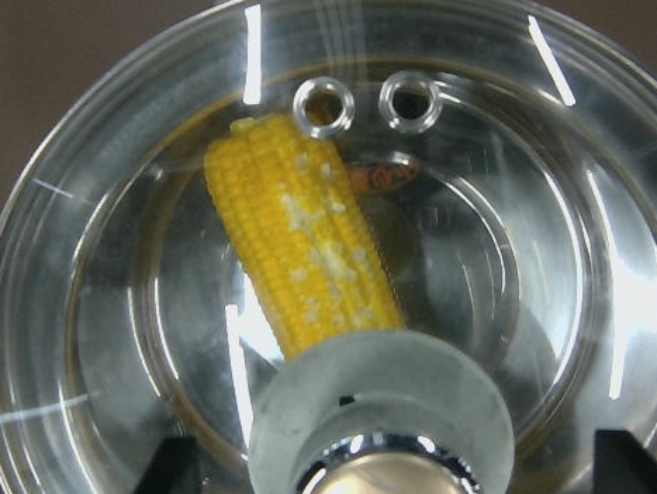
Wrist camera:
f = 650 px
> Checking: how far is pixel 297,303 from my camera right now?
24.1 centimetres
> the depth at pixel 155,277?
28.5 centimetres
> Pick the farther one: pixel 298,359 or pixel 424,161.
pixel 424,161
> How far off is pixel 432,427 from whoever took this picture?
15.6 centimetres
> What's farther from the viewpoint: pixel 418,294 or pixel 7,332?
pixel 418,294
> I'd like to know the distance between pixel 298,359 and pixel 297,303.
6.9 centimetres
